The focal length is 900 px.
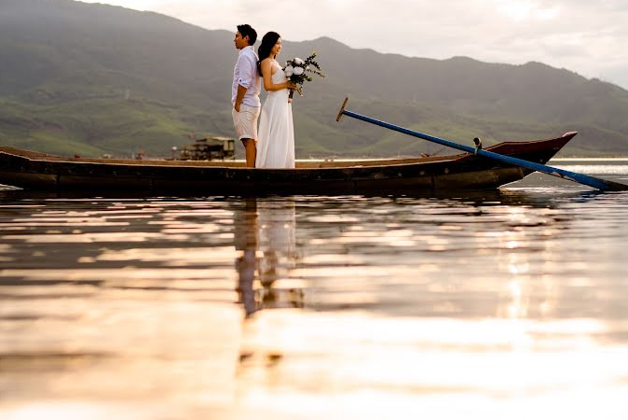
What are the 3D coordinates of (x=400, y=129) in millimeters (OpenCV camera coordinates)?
(2095, -1958, 21914)

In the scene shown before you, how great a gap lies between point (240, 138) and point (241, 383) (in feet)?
57.2

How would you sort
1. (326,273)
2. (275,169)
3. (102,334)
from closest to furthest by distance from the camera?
(102,334)
(326,273)
(275,169)

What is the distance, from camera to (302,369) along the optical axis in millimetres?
4385

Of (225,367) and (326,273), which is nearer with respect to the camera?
(225,367)

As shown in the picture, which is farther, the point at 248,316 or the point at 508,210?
the point at 508,210

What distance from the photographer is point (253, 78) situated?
19949mm

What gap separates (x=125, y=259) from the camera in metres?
8.89

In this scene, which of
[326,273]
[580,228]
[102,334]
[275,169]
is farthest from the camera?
[275,169]

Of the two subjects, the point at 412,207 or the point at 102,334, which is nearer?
the point at 102,334

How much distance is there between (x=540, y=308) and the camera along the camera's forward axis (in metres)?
6.01

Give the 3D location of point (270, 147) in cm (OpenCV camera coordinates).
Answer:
(-104, -151, 2164)

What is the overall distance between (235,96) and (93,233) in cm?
917

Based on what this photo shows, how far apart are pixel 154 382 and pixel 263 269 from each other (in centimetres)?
388

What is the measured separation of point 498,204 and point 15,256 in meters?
11.1

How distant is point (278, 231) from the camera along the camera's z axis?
11743 millimetres

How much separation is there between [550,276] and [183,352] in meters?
3.94

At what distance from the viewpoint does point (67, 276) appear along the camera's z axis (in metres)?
7.64

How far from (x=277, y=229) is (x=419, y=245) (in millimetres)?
2660

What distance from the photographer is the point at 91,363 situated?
454 centimetres

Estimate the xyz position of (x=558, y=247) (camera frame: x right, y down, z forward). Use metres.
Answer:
(2.72, 0.42, 9.98)

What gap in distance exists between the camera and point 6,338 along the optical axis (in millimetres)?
5091

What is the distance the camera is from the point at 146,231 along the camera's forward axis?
12017 mm
